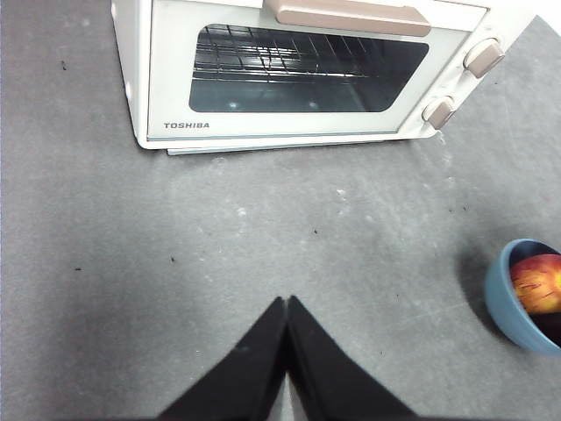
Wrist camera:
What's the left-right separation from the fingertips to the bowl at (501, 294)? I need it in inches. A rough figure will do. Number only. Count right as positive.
+8

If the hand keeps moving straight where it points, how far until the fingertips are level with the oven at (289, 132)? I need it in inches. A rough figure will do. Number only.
13

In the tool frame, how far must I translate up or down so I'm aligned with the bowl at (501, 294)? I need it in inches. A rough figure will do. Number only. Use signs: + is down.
+5

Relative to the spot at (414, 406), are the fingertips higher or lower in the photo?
higher

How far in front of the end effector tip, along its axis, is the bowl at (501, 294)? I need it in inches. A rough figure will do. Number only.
9

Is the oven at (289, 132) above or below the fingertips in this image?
above

